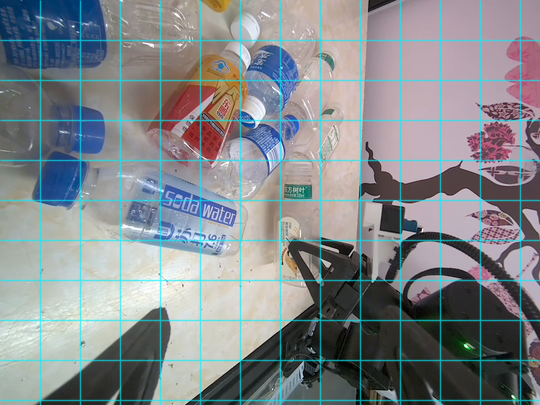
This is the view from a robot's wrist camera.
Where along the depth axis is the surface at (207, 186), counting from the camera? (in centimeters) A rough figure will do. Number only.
27
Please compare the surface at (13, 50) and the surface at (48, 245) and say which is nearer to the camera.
surface at (13, 50)
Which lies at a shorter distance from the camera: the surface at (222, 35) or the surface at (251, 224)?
surface at (222, 35)
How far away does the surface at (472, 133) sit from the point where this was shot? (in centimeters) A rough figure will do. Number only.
52
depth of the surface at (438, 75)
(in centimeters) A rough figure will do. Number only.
55
